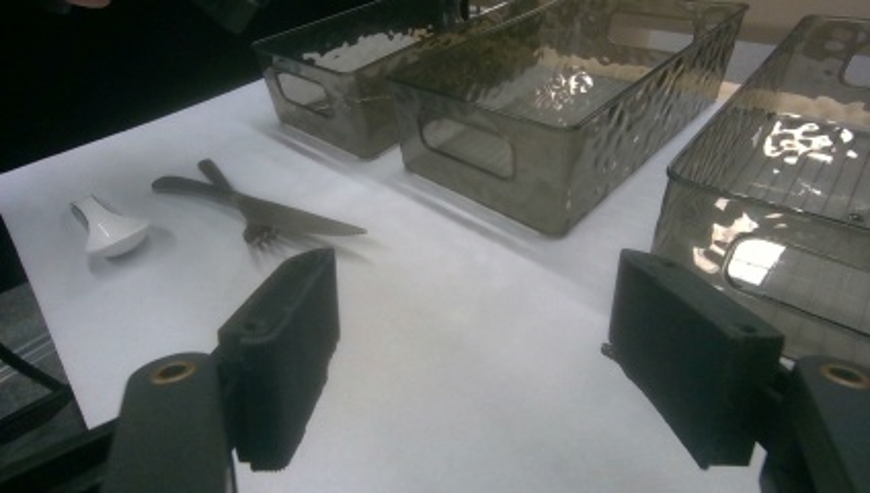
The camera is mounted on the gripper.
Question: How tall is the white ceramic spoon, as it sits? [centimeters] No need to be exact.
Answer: 2 cm

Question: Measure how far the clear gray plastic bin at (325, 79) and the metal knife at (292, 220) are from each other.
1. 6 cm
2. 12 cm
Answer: 2. 12 cm

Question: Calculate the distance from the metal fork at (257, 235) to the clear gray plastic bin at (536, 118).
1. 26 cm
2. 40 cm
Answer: 1. 26 cm

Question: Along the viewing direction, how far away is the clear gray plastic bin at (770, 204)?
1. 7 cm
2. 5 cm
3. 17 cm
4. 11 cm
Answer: 3. 17 cm

